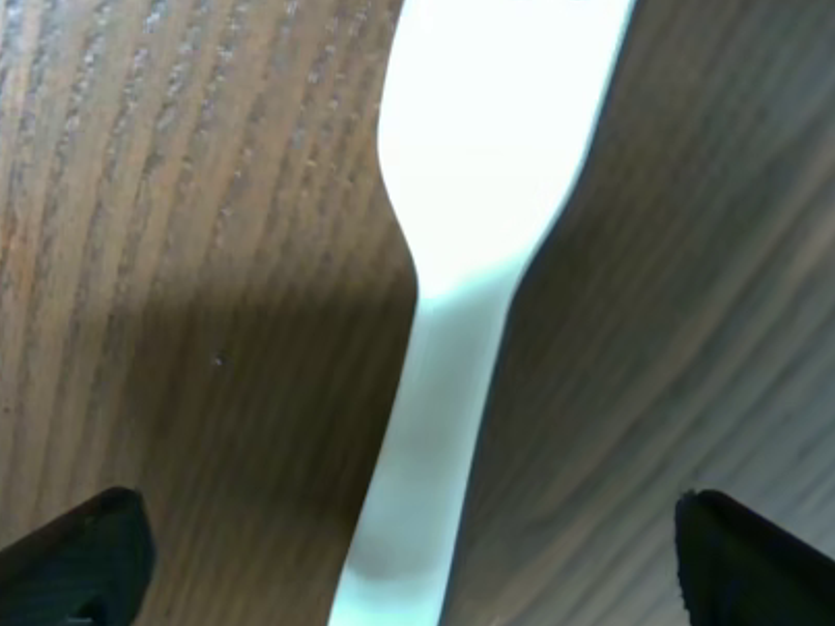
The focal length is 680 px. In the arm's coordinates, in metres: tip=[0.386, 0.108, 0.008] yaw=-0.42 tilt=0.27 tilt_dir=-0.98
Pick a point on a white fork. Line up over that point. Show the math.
White fork: pixel (504, 54)
Going straight down, the gripper lands at: (371, 428)
Offset right in the image: about 0.017 m
Offset up in the image: about 0.059 m
Image right, in the arm's axes = (cos(yaw), sin(yaw)) = (cos(-0.42), sin(-0.42)) = (0.913, -0.408)
Image up, in the arm's axes = (-sin(yaw), cos(yaw)) = (0.408, 0.913)
Move = offset right * image right + offset up * image up = 0.017 * (0.913, -0.408) + 0.059 * (0.408, 0.913) = (0.040, 0.047) m
Target = tip + move = (0.386, 0.108) + (0.040, 0.047) = (0.426, 0.155) m
Distance to move = sqrt(0.040^2 + 0.047^2) = 0.062 m
Already lined up (within 0.02 m)? 0.062 >= 0.02, so no
